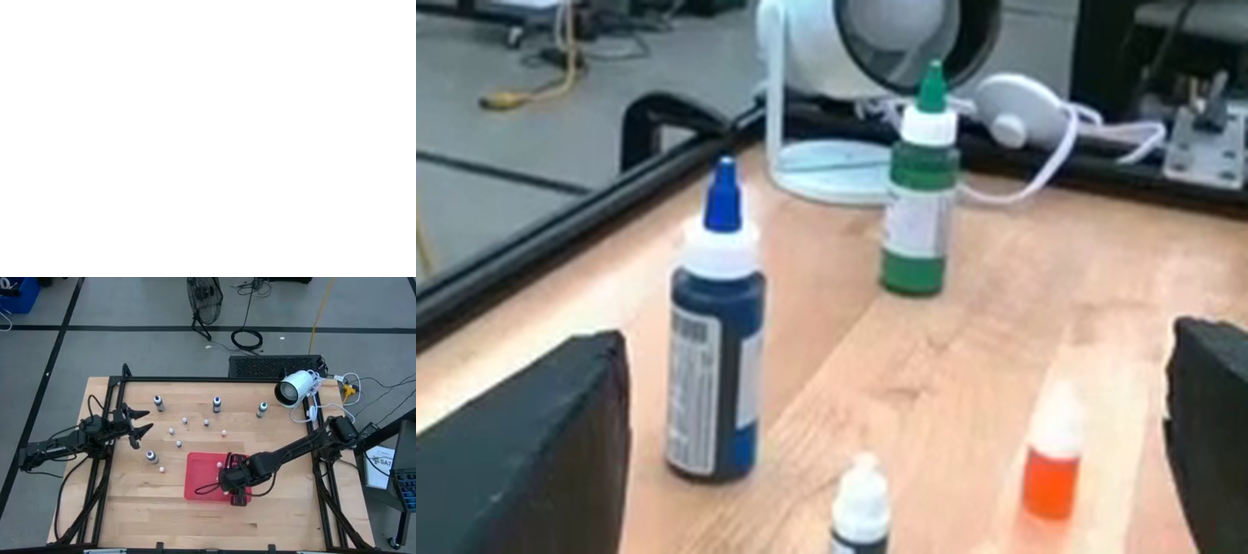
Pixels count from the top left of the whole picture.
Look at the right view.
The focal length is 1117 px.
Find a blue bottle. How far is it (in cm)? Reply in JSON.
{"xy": [703, 348], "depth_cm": 38.5}
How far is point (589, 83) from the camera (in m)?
3.372
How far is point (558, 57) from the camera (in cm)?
358.0
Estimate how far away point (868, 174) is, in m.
0.711
